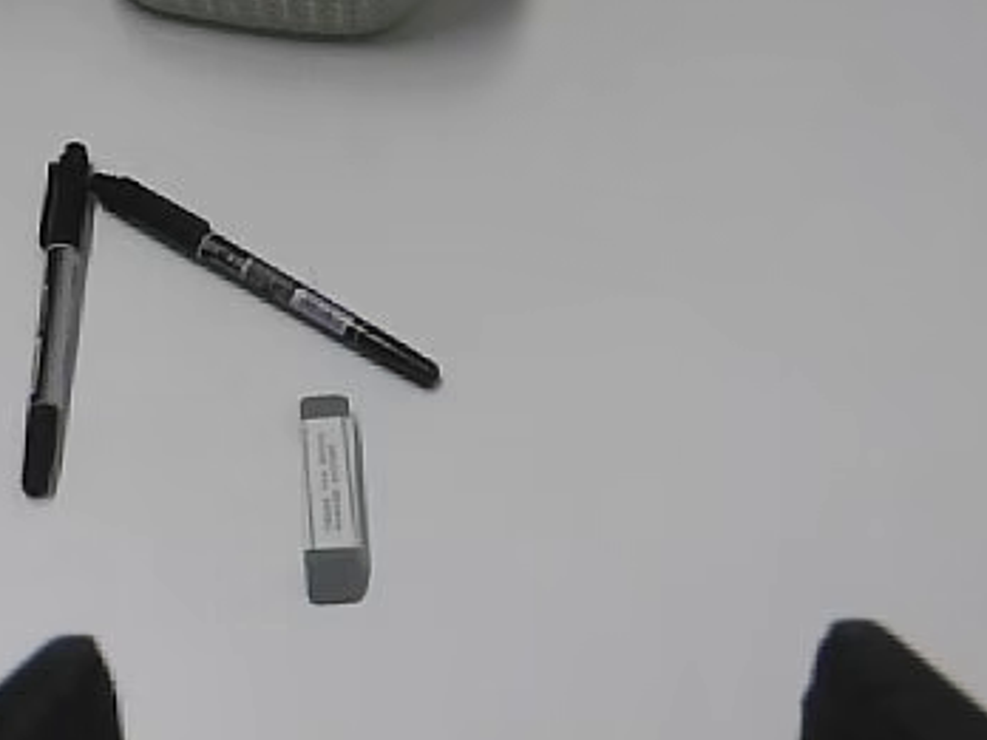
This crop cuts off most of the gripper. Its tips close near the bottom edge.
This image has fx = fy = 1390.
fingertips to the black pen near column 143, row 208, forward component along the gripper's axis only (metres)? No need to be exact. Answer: 0.35
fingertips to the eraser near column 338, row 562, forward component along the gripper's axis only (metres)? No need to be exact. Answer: 0.24
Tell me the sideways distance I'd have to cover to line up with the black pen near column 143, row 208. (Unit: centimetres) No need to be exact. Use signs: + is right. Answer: -10
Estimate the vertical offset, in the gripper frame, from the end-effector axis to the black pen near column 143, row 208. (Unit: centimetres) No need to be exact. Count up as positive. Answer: -5
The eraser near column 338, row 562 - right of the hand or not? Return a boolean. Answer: False
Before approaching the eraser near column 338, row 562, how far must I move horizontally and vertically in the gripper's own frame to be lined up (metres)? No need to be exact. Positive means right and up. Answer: -0.03, -0.12
